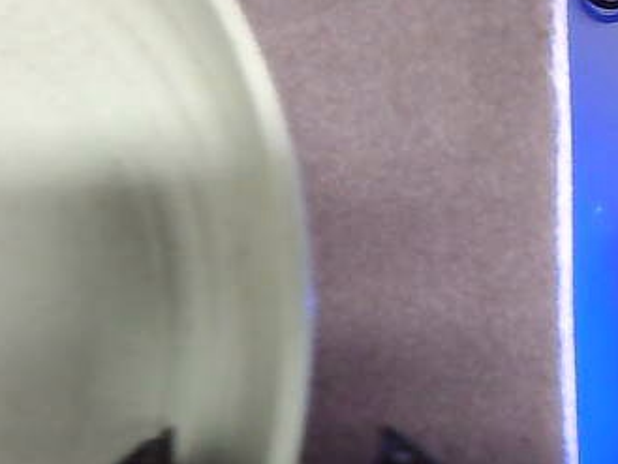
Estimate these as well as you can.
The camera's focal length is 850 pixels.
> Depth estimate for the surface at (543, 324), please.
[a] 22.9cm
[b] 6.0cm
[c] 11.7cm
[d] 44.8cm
[a] 22.9cm
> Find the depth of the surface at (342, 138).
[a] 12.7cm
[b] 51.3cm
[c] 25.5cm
[c] 25.5cm
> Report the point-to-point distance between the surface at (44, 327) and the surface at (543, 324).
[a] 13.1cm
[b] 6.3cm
[a] 13.1cm
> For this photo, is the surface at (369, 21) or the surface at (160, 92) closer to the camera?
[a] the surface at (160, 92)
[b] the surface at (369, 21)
[a] the surface at (160, 92)
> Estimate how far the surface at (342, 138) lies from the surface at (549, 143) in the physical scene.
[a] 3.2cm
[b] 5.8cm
[b] 5.8cm
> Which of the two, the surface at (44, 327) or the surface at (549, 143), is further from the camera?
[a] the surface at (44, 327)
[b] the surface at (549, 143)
[b] the surface at (549, 143)
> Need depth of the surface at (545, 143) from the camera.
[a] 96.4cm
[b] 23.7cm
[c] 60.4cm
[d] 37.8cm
[b] 23.7cm
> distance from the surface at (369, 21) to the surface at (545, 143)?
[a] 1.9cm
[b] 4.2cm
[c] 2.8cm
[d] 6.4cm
[d] 6.4cm
